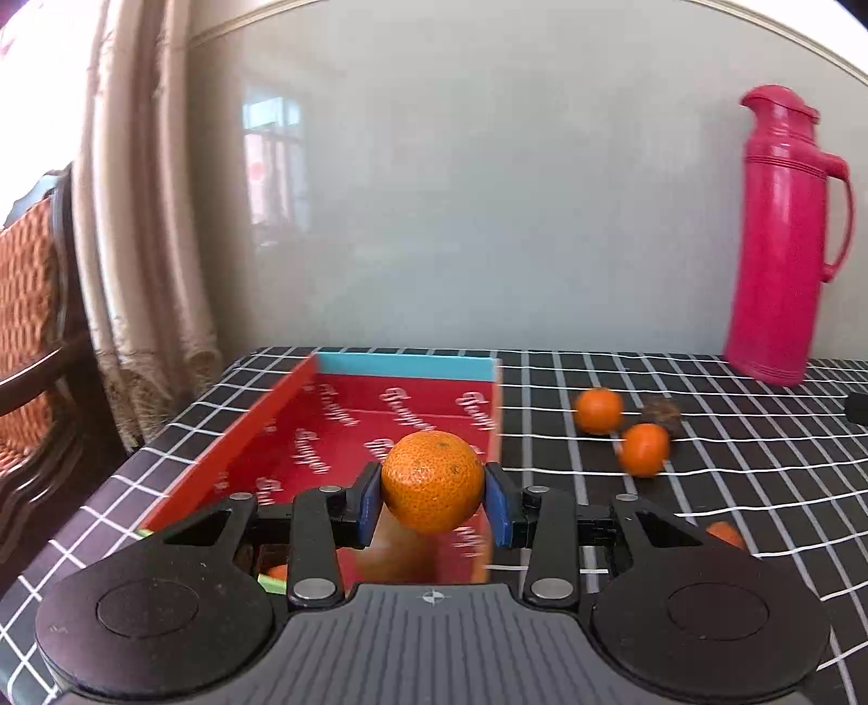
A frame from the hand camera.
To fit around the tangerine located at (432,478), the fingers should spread 1.3 inches.
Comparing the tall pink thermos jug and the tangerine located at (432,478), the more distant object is the tall pink thermos jug.
